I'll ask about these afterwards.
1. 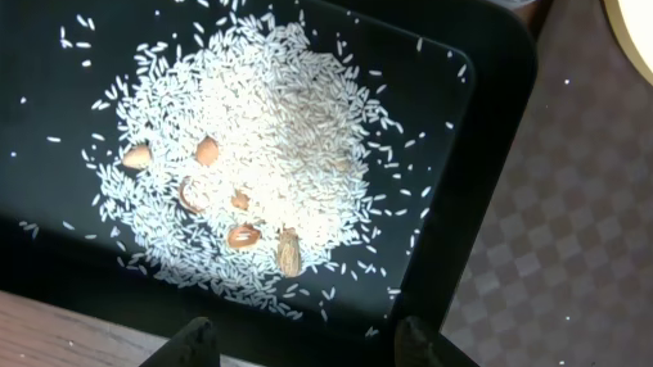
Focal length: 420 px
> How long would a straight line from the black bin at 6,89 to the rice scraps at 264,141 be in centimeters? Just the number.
13.4
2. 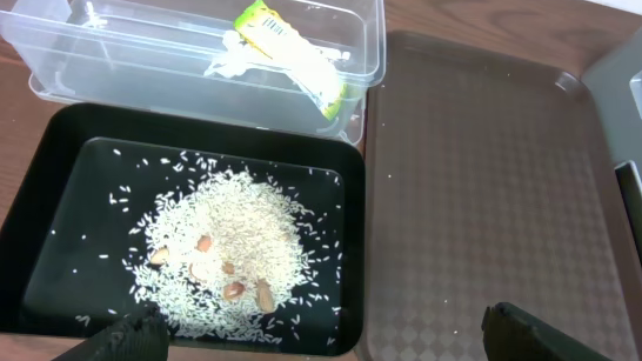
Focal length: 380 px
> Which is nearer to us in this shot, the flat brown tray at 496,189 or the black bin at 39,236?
black bin
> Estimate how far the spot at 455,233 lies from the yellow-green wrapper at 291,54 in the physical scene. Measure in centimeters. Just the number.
24.4
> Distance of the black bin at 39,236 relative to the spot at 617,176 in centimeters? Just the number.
59.3
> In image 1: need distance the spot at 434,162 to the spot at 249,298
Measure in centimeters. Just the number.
12.5
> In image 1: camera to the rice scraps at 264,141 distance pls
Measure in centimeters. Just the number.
21.3
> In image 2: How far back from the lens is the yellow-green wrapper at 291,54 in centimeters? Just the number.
38.7
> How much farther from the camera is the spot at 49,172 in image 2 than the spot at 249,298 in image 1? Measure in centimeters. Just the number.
8.8
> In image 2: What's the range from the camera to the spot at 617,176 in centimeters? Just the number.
44.2
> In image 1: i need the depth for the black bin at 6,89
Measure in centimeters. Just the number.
20.3
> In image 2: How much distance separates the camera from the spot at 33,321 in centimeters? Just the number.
28.2
